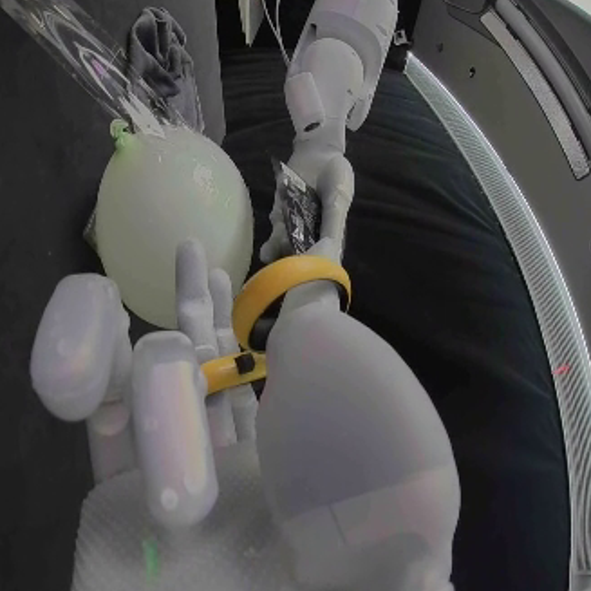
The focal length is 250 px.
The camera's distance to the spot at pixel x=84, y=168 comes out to 0.170m.
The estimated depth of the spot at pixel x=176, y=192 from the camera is 0.161m.
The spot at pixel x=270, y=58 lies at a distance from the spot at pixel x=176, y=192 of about 2.440m.
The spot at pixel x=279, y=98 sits 1.497m from the camera.
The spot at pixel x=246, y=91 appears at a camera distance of 1.535m.
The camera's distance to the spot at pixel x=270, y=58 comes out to 1.891m.
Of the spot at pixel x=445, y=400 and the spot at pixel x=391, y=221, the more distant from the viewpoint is the spot at pixel x=391, y=221.
